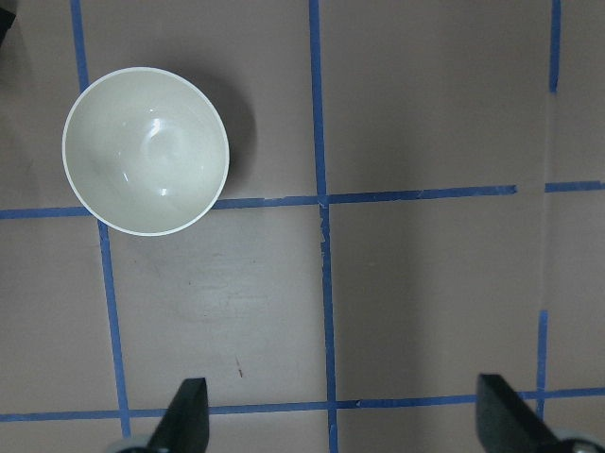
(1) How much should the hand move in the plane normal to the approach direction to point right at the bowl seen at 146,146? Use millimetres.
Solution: Left 182 millimetres, up 109 millimetres.
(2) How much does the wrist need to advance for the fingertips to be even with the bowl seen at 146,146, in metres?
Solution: 0.314 metres.
